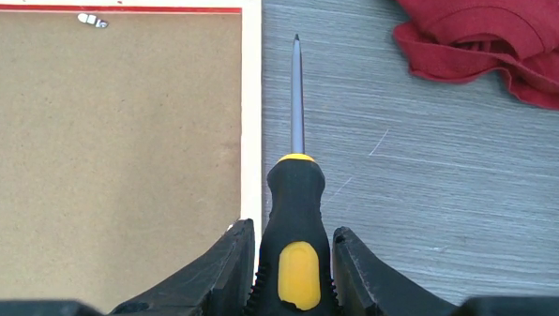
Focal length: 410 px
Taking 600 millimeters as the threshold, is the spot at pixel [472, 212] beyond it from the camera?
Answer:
no
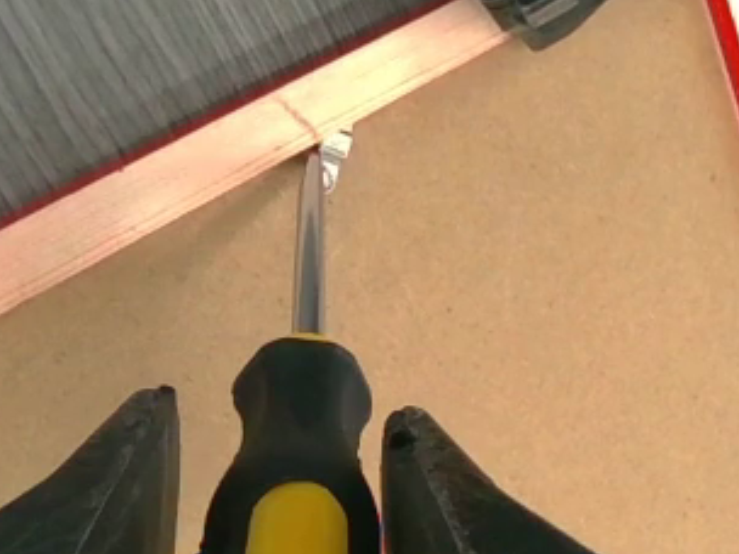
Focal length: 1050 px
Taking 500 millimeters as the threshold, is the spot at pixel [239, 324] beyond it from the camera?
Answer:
no
